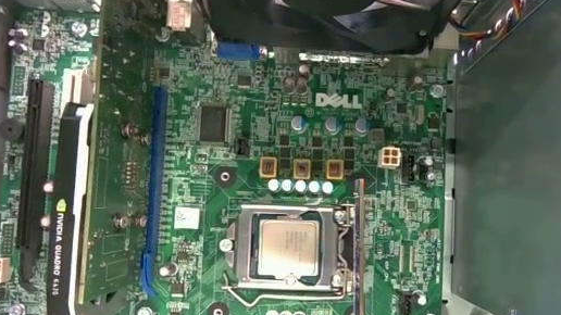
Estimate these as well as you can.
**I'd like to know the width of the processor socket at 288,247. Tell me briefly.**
I'd put it at 2.3 inches.

